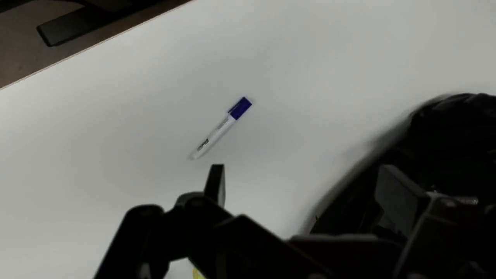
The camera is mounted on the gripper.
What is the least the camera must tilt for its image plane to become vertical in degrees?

68°

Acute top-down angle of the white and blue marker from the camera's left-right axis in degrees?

45°

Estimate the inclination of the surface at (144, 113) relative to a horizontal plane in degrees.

0°

